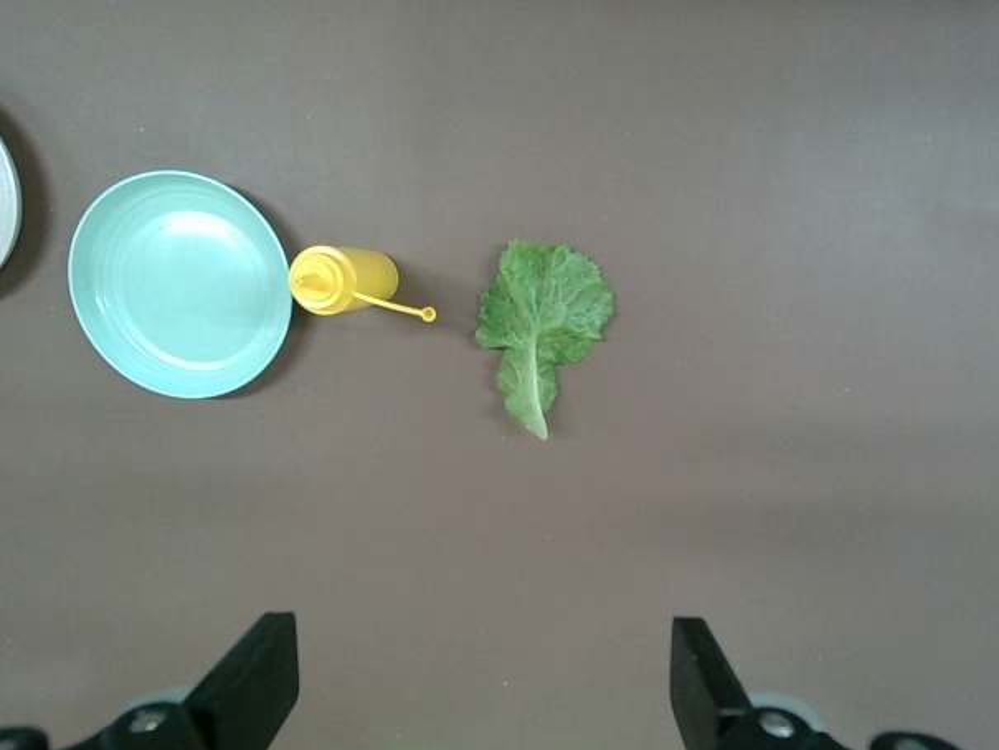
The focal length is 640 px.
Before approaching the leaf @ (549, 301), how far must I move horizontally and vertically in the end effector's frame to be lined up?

2.9 cm right and 9.9 cm up.

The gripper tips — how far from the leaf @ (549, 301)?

Around 42.8 cm.

